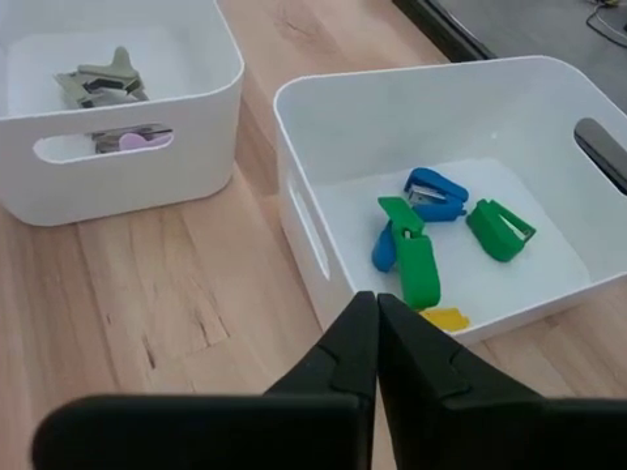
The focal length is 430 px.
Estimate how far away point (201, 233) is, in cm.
24.6
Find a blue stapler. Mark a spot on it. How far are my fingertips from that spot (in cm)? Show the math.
Where the fingertips would meet: pixel (378, 312), depth ≈ 10.9 cm
Blue stapler: pixel (438, 197), depth ≈ 26.7 cm
Ahead = object depth − fingertip depth = 26.7 − 10.9 = 15.8 cm
Right of the fingertips ≈ 5.2 cm
Down from the fingertips ≈ -4.5 cm
Straight-line distance = √(ahead² + right² + down²) = √(15.8² + 5.2² + (-4.5)²) = 17.2 cm
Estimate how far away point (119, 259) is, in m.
0.228
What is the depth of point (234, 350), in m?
0.212
